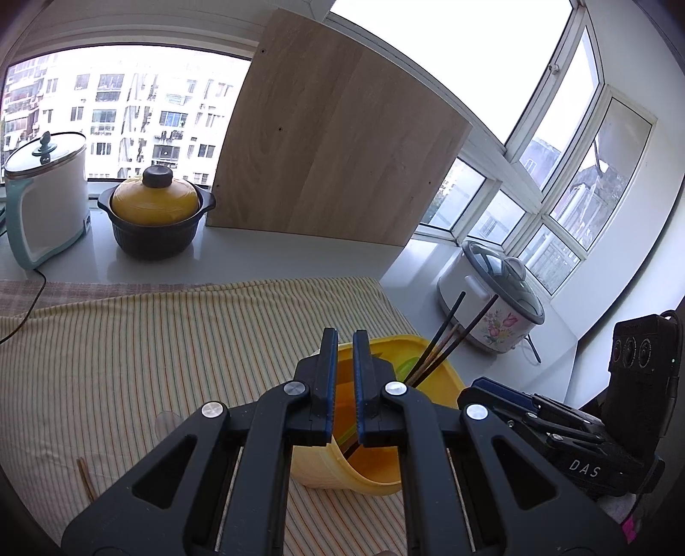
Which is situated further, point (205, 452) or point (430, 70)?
point (430, 70)

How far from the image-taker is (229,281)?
378 mm

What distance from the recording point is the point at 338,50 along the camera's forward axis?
0.331 metres

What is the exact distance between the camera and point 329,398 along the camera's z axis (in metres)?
0.076

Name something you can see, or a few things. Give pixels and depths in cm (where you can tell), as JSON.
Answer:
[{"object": "yellow container", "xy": [376, 479]}, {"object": "striped cloth", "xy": [150, 350], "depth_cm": 23.1}]

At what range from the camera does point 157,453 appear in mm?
44

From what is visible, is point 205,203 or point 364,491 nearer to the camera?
point 364,491

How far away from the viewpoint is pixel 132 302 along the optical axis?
0.257 meters

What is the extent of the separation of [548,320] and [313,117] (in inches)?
52.45

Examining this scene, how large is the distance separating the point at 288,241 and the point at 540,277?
1.666 m

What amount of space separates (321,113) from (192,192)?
0.257 m

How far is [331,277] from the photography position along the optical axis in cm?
50.0

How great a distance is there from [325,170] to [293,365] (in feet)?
1.192

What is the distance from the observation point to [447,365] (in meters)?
0.225

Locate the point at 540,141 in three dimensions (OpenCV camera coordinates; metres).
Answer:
(0.991, -0.649, 0.924)

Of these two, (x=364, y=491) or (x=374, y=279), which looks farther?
(x=374, y=279)

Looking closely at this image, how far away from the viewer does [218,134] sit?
431 mm

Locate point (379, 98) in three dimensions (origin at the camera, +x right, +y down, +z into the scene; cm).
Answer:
(7.0, -33.2, 42.8)
